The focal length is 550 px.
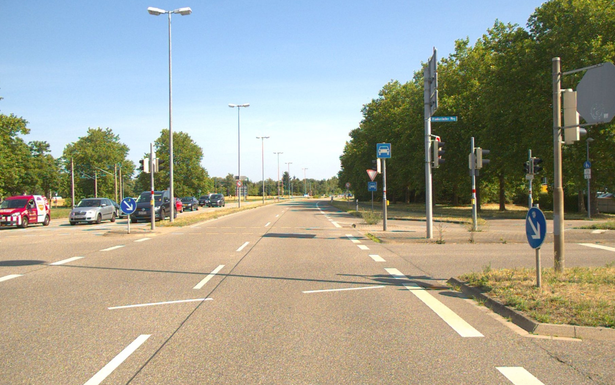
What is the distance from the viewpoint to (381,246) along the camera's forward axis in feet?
53.5

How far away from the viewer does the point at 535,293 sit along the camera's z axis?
7.47 meters

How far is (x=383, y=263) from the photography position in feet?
40.2

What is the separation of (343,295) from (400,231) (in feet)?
49.4

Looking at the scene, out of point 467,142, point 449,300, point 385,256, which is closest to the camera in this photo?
point 449,300

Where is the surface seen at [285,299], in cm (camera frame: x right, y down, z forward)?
(-32, 149, 797)

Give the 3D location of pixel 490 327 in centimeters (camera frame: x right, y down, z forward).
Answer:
(212, 149, 633)

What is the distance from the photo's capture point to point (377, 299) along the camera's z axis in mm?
7987

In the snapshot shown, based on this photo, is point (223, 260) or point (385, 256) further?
point (385, 256)

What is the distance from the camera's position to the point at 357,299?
8.00 meters

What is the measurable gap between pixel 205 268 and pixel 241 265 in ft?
2.75

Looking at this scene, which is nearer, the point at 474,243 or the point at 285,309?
the point at 285,309

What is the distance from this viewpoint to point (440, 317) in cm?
677

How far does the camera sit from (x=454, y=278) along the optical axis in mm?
9599

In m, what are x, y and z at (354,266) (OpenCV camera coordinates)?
(1.02, 1.52, 11.77)

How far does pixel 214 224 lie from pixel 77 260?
1589 centimetres

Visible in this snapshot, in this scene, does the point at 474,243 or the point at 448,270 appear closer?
the point at 448,270

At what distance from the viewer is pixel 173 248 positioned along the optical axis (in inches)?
621

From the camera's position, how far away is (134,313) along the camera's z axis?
7.10 m

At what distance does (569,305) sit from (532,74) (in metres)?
36.5

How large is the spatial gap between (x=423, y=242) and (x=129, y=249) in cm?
892

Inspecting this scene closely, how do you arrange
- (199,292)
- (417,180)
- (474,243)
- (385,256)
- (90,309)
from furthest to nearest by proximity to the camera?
(417,180)
(474,243)
(385,256)
(199,292)
(90,309)

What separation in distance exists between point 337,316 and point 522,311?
230 cm
